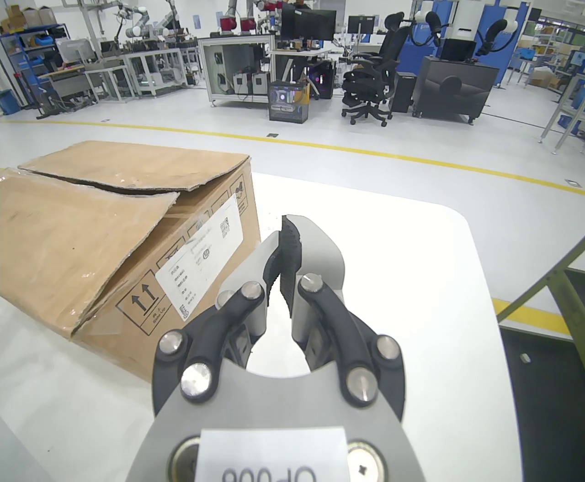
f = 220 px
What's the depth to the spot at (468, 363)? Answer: I'd say 9.3 in.
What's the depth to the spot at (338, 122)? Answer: I'd say 102.3 in.
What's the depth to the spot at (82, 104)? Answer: I'd say 148.3 in.
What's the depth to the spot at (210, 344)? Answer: I'd say 2.6 in.
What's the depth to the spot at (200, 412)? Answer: I'd say 2.0 in.
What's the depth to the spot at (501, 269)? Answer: I'd say 40.9 in.
